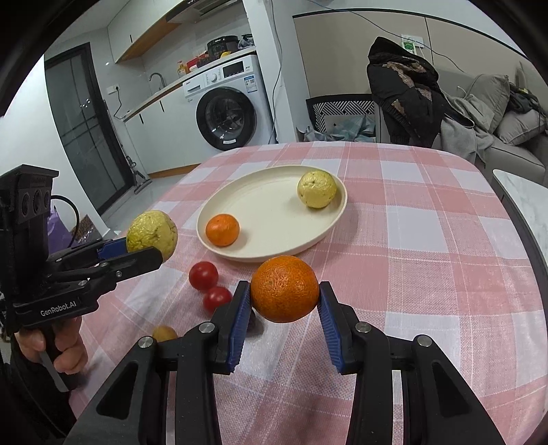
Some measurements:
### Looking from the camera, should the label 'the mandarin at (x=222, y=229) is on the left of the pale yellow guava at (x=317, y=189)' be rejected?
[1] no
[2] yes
[1] no

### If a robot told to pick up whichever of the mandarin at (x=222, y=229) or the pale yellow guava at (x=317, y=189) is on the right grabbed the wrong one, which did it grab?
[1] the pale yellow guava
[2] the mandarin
[2] the mandarin

